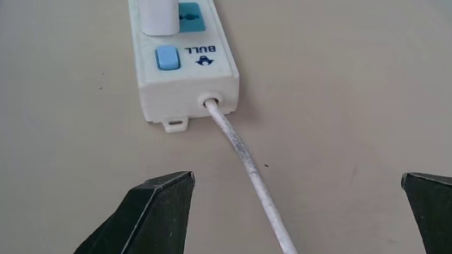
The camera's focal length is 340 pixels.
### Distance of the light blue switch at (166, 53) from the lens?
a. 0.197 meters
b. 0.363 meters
a

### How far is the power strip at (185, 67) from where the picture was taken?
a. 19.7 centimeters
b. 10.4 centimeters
a

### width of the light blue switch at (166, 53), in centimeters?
1.3 centimeters

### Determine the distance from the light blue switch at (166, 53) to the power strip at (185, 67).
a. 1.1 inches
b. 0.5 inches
b

